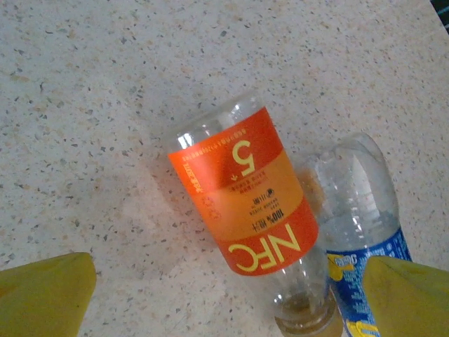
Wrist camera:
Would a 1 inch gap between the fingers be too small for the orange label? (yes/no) Yes
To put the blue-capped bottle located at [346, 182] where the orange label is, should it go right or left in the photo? Left
